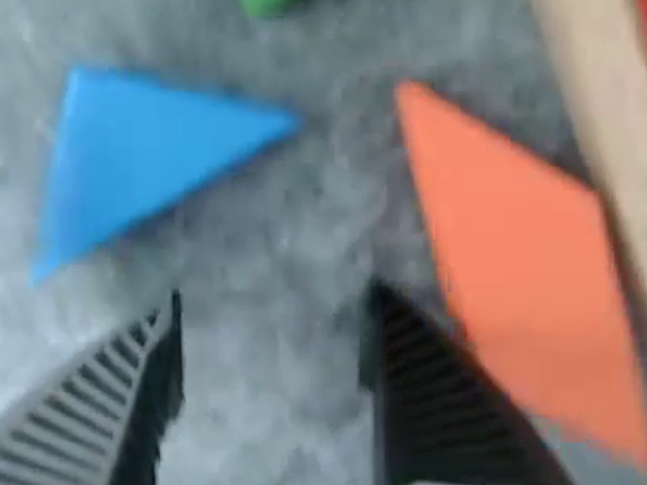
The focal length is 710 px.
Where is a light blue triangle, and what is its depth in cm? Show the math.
Position in the image: (135, 151)
Opposite edges: (91, 68), (170, 206)
Span in pixels = √((170 - 91)² + (206 - 68)²) = 159 px
Real span ≈ 2.5 cm
Distance = focal length × real span / span in pixels = 710 × 2.5 / 159 = 11.2 cm
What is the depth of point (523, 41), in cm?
11.3
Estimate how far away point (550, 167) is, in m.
0.112
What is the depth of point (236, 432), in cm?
13.8
